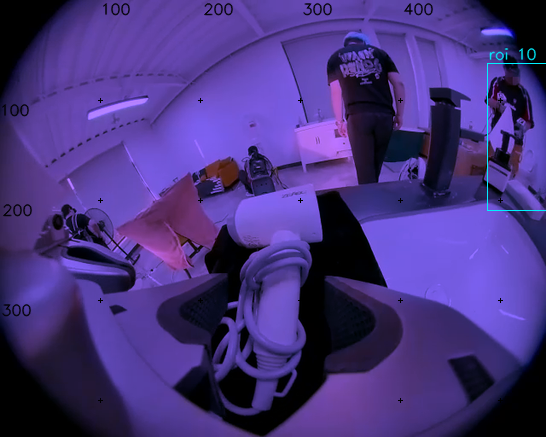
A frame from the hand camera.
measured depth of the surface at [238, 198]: 7.6 feet
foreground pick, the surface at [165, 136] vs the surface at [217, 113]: the surface at [217, 113]
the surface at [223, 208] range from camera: 7.3 feet
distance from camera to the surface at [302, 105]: 6.5 feet
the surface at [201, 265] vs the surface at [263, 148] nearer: the surface at [201, 265]
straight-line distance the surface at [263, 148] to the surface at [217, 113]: 4.5 feet
